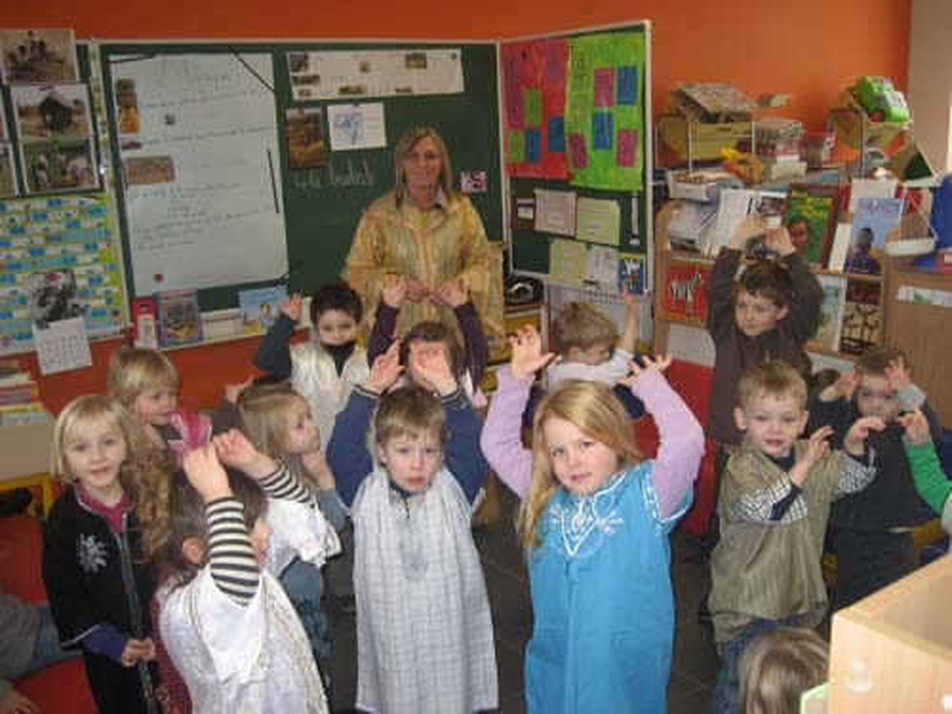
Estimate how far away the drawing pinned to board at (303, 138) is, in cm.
485.2
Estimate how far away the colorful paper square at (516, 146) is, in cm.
547.3
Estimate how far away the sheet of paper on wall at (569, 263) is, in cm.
525.0
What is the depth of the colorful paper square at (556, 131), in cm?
518.0
